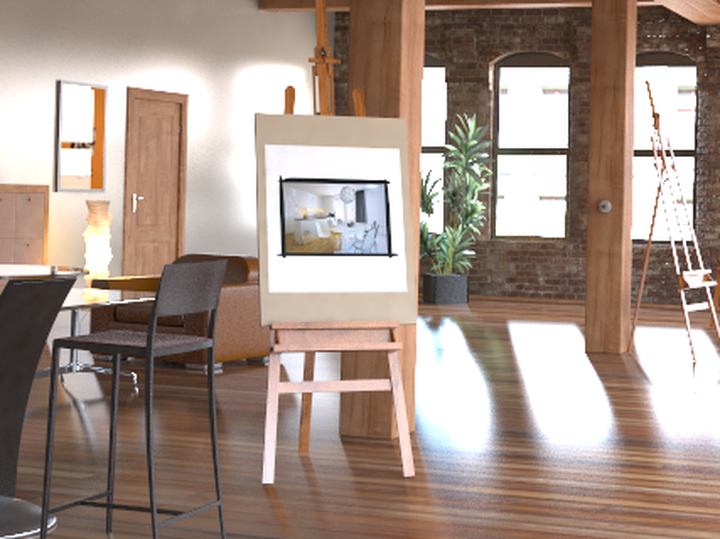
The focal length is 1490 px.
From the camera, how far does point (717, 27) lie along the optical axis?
51.1ft

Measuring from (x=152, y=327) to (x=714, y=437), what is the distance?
146 inches

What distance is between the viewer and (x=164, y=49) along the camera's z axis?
47.2ft

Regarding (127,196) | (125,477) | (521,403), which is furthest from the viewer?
(127,196)

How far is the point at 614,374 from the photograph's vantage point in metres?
10.2

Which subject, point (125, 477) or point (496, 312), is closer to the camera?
point (125, 477)

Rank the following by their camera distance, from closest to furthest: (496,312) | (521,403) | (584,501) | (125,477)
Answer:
(584,501) < (125,477) < (521,403) < (496,312)

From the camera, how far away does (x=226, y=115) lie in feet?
50.9

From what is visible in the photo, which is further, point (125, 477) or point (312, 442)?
point (312, 442)

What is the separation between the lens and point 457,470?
6685 millimetres

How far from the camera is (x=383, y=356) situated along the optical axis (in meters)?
7.48

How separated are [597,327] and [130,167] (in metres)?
4.82

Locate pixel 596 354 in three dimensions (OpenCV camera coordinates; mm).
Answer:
(1811, 657, 11433)

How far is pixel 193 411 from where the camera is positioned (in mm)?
8378

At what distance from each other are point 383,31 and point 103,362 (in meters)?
4.10

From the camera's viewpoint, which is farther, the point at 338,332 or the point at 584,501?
the point at 338,332

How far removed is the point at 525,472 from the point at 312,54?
11141 mm

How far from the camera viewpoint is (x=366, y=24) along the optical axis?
7447 millimetres

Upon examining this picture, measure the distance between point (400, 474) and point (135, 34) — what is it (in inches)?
325

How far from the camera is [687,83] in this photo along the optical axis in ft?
53.0

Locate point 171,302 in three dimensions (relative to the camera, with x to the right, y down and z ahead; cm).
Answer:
(-61, 10, 499)

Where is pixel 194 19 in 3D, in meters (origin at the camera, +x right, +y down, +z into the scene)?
(-1.62, -2.47, 14.85)

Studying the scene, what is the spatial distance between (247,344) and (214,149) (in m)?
5.18
